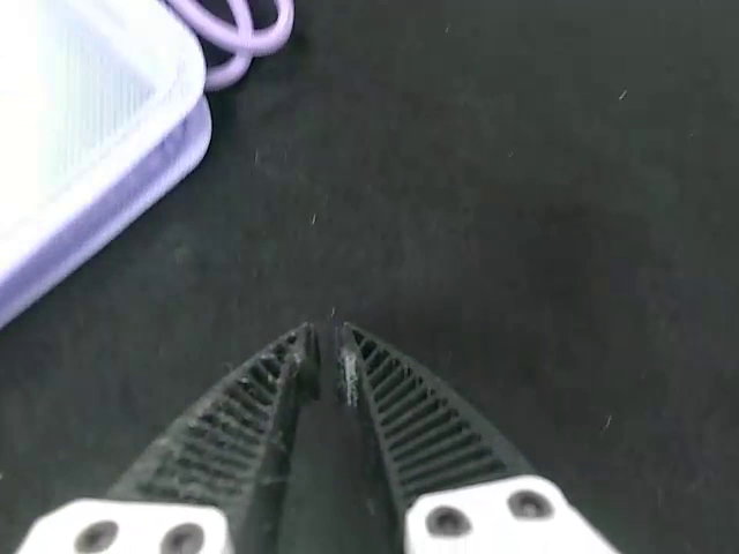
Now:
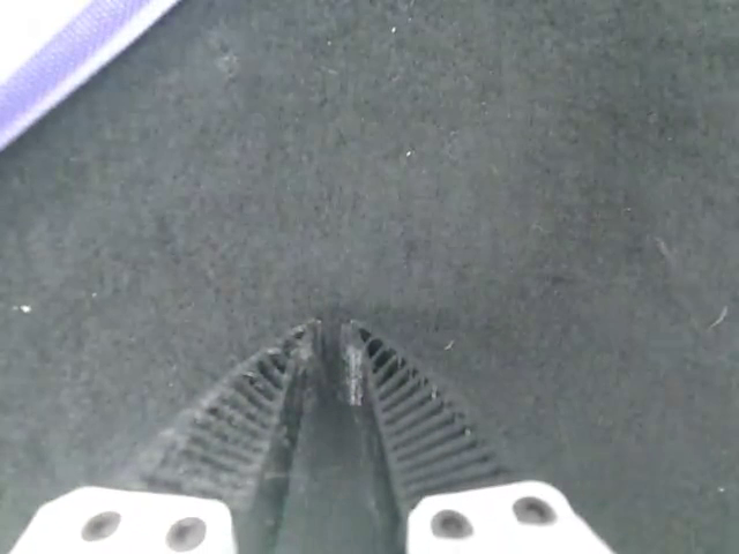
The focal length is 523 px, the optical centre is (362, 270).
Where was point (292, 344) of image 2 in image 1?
moved
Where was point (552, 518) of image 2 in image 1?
on the gripper
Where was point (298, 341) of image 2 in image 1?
moved
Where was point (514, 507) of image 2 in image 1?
on the gripper
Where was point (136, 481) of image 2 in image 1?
on the gripper
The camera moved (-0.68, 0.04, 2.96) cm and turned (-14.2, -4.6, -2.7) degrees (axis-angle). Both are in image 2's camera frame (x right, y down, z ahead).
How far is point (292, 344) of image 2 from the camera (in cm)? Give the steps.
Match in image 1: it moved, so can't triangulate
Depth by eye ≈ 12.1 cm
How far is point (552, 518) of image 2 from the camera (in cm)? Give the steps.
Match in image 1: it moves with the camera, so can't triangulate
Depth by eye ≈ 7.5 cm
